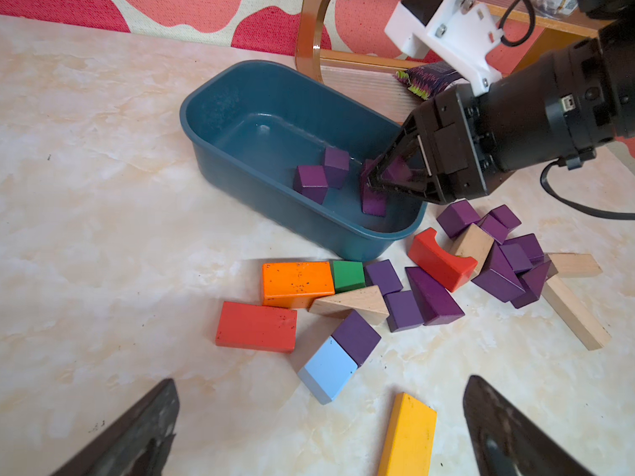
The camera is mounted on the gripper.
- Estimate how far the light-blue block located at column 328, row 372 lies from the point at column 452, row 55 in the physical scene. (in metres) Round it. Answer in a sentence.
- I get 0.21 metres.
- Estimate how far the point at column 455, row 118 lies from the point at column 385, row 436 in the physical scene. (in metres) Round it. Answer in a sentence.
- I get 0.22 metres.
- Estimate how far the point at column 65, row 343 lies from the point at column 230, row 257 in the physical scene. (in metres) Round it. Answer in a sentence.
- I get 0.13 metres.
- Estimate how far the point at column 103, row 436 lies from the point at column 206, row 391 in the physical scene. (in metres) Round it. Answer in a sentence.
- I get 0.15 metres.
- Distance of the light-blue block located at column 328, row 372 from the lens in metres? Round it. Answer in a sentence.
- That's 0.20 metres.
